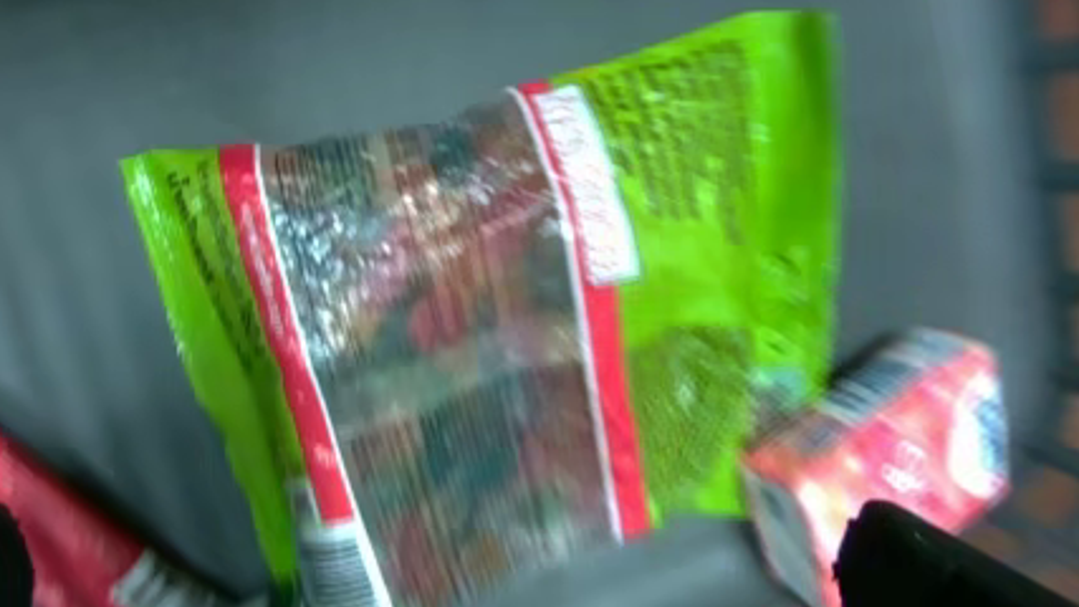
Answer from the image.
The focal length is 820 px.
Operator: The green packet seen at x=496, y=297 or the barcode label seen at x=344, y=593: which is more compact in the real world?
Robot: The barcode label.
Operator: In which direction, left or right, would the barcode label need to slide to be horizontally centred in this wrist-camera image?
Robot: Right.
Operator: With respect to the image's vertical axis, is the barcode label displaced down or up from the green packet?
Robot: Down.
